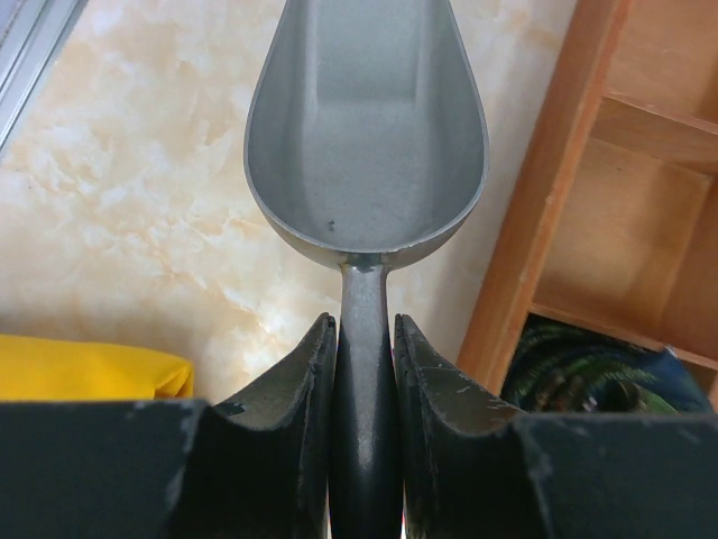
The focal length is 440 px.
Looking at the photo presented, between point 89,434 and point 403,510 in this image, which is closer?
point 89,434

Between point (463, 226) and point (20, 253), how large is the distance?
0.736 feet

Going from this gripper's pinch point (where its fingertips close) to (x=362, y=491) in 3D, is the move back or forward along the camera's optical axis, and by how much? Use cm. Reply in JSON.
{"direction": "back", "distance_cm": 4.5}

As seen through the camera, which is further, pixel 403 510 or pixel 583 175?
pixel 583 175

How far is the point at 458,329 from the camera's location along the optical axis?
220mm

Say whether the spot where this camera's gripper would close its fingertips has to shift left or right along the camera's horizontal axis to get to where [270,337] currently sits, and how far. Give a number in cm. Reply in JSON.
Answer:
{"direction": "left", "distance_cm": 4.8}

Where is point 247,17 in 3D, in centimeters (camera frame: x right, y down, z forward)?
(-5.7, -12.2, 20.9)

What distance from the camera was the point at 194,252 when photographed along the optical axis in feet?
0.720

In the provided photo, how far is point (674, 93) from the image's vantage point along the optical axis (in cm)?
20.6

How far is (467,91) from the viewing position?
0.158 metres

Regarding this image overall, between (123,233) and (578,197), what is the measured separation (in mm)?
226

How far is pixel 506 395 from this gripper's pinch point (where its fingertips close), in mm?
69

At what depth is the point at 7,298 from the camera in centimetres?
22.3

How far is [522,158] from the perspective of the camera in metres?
0.213

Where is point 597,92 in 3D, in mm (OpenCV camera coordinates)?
(87, -66, 162)

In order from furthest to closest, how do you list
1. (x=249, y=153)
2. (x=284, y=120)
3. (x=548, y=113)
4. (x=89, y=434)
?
(x=548, y=113) → (x=284, y=120) → (x=249, y=153) → (x=89, y=434)

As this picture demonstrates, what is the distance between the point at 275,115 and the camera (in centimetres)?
16.4

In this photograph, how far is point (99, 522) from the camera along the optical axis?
1.10 inches

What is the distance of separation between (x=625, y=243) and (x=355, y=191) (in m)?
0.138

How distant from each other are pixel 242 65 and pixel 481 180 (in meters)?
0.139

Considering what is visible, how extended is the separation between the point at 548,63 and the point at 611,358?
142 mm

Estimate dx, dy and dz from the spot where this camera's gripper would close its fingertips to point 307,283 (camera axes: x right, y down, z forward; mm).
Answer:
(-29, -13, 70)

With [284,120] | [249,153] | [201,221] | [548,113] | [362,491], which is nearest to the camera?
[362,491]

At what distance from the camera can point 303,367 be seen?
99 millimetres

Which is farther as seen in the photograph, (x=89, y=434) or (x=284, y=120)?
(x=284, y=120)

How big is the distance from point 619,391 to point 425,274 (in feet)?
0.328

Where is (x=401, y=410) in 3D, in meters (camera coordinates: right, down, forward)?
(0.010, 0.037, 0.116)
